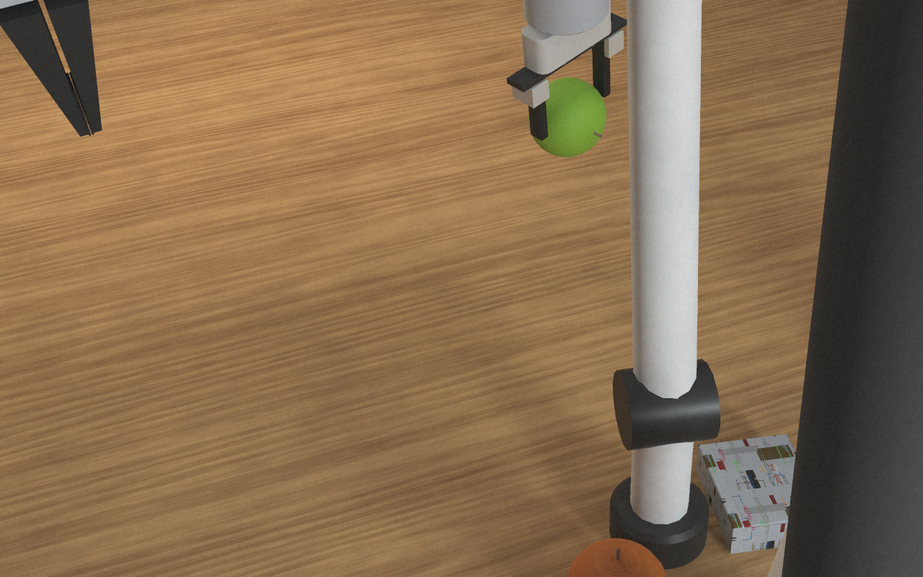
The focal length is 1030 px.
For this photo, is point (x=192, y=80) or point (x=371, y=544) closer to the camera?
point (x=371, y=544)
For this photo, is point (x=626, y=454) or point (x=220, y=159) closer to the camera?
point (x=626, y=454)
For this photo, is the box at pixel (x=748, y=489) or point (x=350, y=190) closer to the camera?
box at pixel (x=748, y=489)
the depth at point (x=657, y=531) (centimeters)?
73
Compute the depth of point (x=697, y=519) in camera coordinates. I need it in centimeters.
74
